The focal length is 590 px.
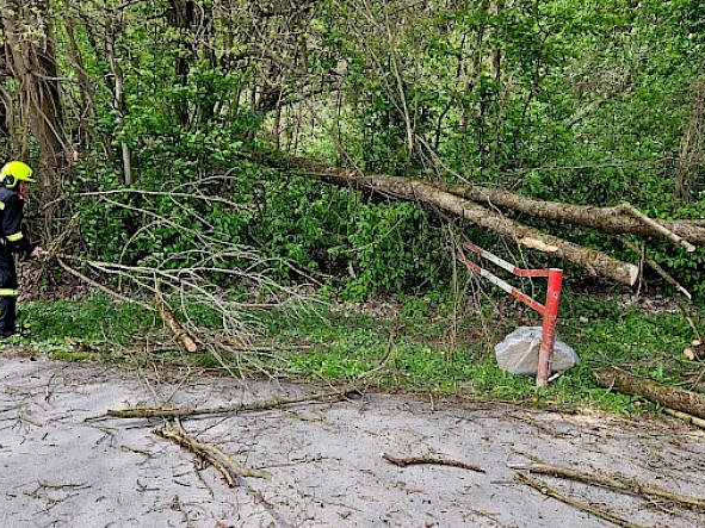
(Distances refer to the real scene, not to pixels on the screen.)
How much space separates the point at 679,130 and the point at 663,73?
0.95m

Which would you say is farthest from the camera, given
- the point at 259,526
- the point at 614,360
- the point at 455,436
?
the point at 614,360

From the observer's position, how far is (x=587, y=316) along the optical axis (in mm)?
7470

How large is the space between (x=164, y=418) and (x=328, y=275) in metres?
4.02

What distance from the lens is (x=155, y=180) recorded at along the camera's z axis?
792cm

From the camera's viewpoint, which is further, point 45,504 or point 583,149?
point 583,149

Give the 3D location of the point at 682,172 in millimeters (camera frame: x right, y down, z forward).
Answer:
(4249, -1181, 7465)

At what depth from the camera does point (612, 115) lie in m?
8.63

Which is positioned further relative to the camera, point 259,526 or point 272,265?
point 272,265

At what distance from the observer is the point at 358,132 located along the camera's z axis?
8.06 metres

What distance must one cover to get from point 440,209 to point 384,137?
1370mm

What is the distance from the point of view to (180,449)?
3917 millimetres

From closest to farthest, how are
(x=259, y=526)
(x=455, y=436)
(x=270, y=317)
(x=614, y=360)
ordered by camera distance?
(x=259, y=526) < (x=455, y=436) < (x=614, y=360) < (x=270, y=317)

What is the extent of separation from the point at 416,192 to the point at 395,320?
5.41 ft

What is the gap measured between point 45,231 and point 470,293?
573 centimetres

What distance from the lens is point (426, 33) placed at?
7721 mm

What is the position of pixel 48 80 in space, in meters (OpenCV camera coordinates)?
(-4.00, -2.42, 7.80)

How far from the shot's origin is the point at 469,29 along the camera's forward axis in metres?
7.59

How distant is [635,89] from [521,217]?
10.4 ft

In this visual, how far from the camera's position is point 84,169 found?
25.7 ft

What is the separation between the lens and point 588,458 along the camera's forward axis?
399cm

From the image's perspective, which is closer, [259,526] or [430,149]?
[259,526]

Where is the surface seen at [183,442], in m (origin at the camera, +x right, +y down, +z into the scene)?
(-1.14, 1.20, 3.97)
